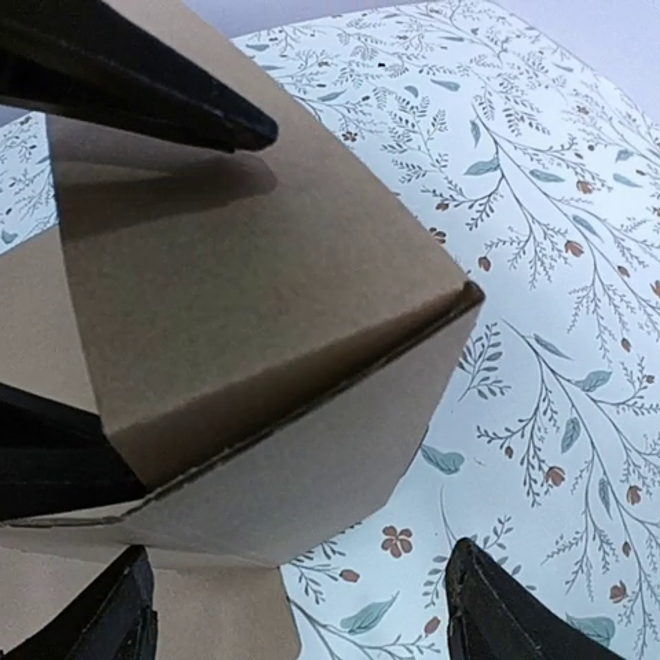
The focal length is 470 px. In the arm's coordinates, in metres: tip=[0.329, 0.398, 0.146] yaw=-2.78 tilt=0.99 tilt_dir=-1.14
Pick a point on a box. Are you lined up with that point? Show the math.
Box: at (256, 316)
Going straight down, the gripper lands at: (328, 578)
Gap right in the picture ~ 0.001 m
Gap up in the picture ~ 0.031 m
Picture right, in the arm's axes = (cos(yaw), sin(yaw)) = (cos(-2.78), sin(-2.78)) = (-0.935, -0.354)
Picture up, in the arm's axes = (-sin(yaw), cos(yaw)) = (0.354, -0.935)
Move = gap right * picture right + gap up * picture up = 0.001 * (-0.935, -0.354) + 0.031 * (0.354, -0.935) = (0.010, -0.029) m
Goal = tip + move = (0.329, 0.398) + (0.010, -0.029) = (0.339, 0.369) m
Length of the move = sqrt(0.010**2 + (-0.029)**2) = 0.031 m
Lined up (within 0.02 m)? 0.031 >= 0.02, so no
